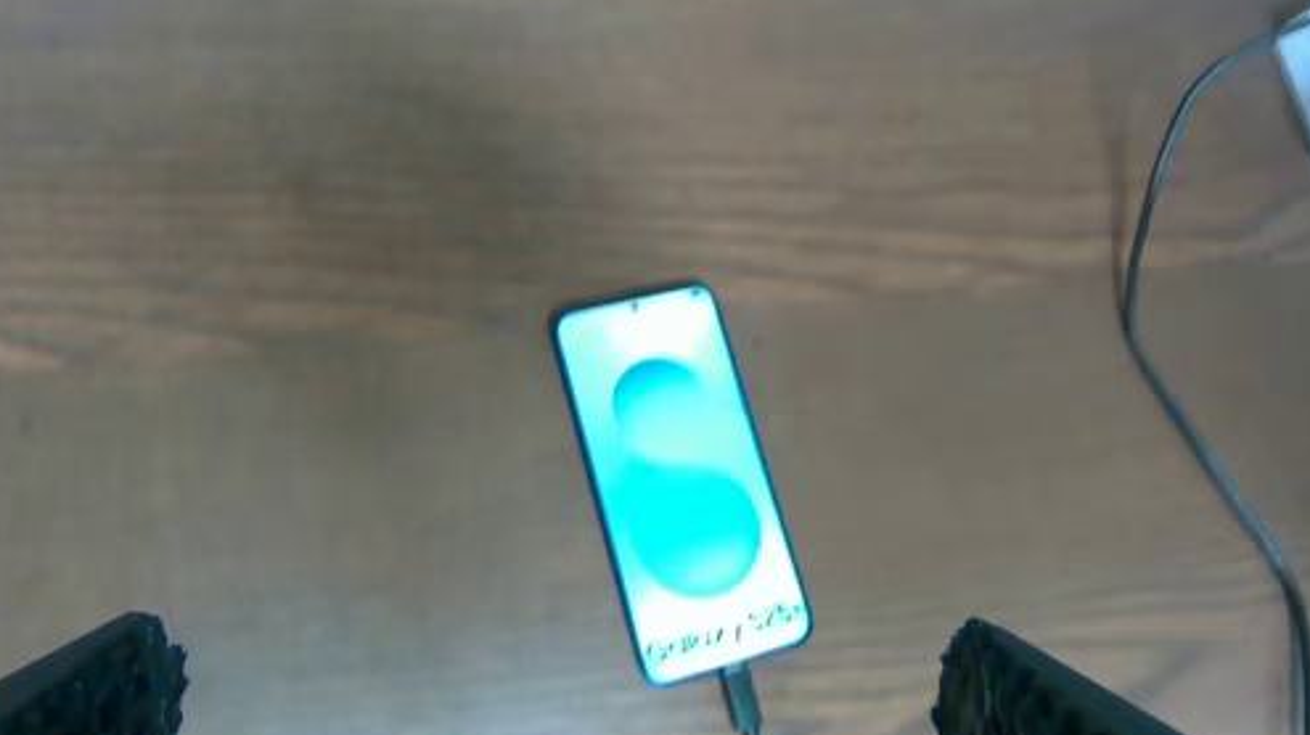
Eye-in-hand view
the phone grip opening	7.3 cm
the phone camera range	35.8 cm
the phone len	15.8 cm
